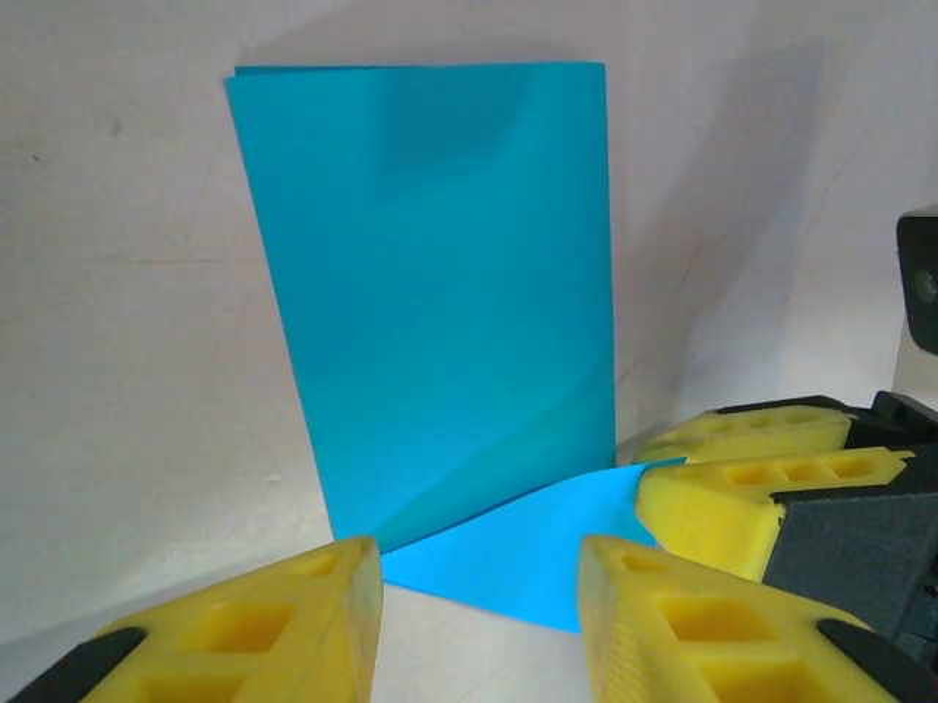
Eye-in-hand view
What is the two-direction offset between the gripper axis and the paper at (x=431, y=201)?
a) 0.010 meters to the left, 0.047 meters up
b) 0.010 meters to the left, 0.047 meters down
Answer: a) 0.010 meters to the left, 0.047 meters up
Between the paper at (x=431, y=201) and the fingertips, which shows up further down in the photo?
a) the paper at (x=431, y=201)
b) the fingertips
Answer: b) the fingertips
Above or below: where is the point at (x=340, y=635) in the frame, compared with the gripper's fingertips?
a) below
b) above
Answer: a) below
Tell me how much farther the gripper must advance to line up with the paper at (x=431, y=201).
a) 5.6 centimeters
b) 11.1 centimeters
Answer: a) 5.6 centimeters
